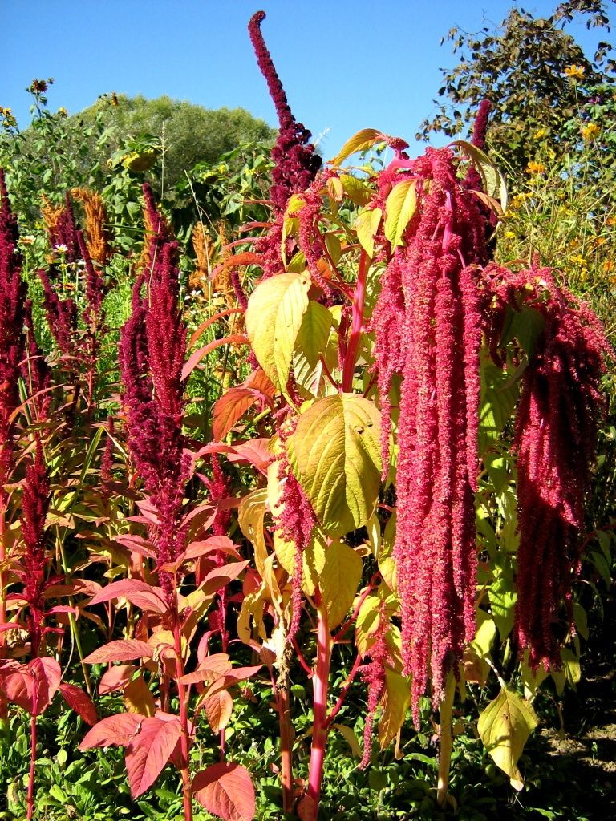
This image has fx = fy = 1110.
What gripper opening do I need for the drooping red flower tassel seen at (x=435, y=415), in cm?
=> Looks like 8.3 cm.
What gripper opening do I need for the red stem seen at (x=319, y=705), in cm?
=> Looks like 1.6 cm.
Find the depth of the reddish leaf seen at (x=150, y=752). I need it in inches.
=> It's 47.2 in away.
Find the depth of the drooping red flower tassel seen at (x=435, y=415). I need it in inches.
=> That's 39.9 in.
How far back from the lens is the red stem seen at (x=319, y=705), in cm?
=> Depth: 132.6 cm.
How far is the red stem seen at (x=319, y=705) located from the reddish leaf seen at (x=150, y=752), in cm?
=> Around 22.5 cm.
